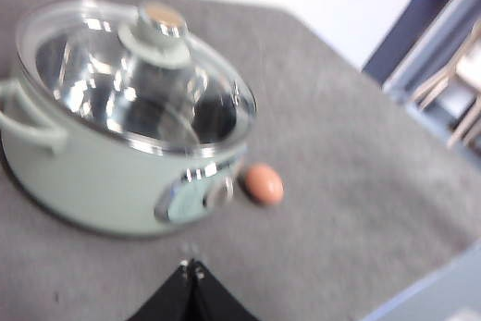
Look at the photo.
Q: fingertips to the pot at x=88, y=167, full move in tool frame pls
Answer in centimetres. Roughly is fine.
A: Left by 9 cm, down by 3 cm, forward by 22 cm
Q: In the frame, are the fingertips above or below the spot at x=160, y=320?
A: Above
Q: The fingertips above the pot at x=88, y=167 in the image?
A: No
